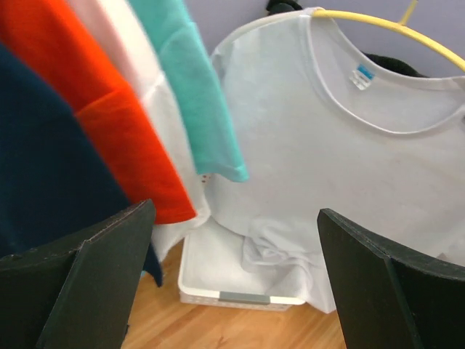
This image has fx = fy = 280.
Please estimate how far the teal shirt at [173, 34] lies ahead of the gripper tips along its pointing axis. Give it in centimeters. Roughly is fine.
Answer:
Looks like 14cm.
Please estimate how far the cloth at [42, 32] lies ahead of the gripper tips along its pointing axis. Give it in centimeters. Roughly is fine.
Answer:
Looks like 8cm.
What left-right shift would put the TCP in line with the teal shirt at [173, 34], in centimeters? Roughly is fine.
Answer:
It's 5cm to the left.
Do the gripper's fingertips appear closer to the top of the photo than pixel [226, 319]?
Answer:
Yes.
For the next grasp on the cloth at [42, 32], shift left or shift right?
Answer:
Left.
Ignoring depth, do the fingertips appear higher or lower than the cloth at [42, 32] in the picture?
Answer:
The fingertips are lower in the picture.
